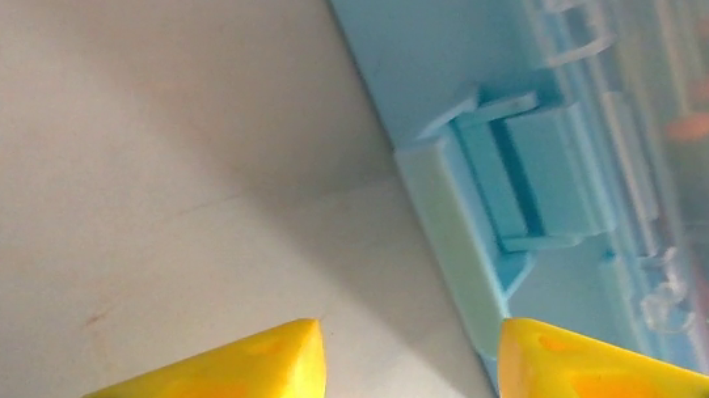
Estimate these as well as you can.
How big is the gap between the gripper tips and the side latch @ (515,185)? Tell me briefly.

Close to 5.2 cm.

